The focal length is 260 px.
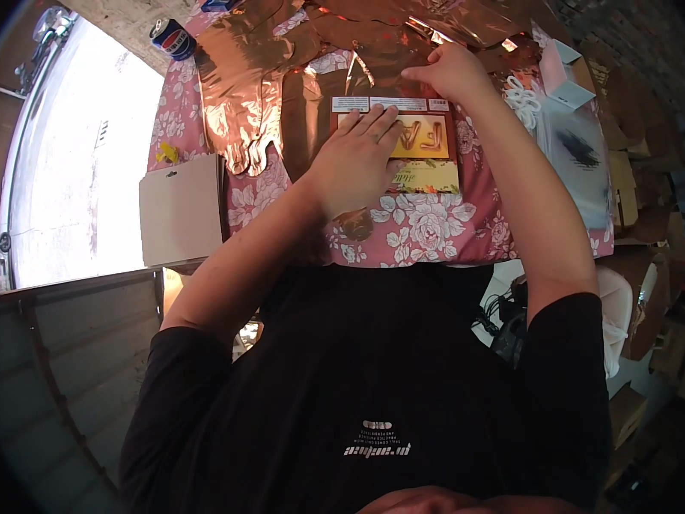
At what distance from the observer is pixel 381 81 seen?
1.184ft

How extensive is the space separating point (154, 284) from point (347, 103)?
1.411 meters

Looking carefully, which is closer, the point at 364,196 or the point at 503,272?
the point at 364,196

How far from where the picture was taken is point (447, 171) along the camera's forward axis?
14.00 inches

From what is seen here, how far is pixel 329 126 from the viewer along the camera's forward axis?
0.371 m

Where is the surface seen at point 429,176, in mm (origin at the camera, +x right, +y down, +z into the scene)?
(128, -119, 362)

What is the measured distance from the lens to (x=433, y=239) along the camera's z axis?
1.224 ft

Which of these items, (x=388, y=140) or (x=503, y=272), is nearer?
(x=388, y=140)

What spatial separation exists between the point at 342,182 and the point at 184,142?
0.325 meters

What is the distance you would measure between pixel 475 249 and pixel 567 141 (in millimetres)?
307

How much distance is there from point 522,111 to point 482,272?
413 mm

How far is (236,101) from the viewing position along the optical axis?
37.4cm

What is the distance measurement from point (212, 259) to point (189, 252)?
0.437 feet

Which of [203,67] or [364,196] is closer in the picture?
[364,196]

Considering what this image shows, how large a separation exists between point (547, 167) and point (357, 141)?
0.804 feet

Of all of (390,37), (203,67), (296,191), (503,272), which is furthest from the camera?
(503,272)

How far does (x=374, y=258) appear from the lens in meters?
0.386

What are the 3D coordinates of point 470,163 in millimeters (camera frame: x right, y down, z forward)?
(201, -147, 362)

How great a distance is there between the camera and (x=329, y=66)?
0.362 meters

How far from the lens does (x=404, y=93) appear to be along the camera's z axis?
364 millimetres

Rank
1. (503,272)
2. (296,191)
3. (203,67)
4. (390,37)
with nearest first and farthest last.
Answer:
(296,191), (390,37), (203,67), (503,272)

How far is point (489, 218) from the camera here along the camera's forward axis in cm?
36.7

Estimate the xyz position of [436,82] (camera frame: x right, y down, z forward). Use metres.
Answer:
(0.124, -0.232, 0.277)
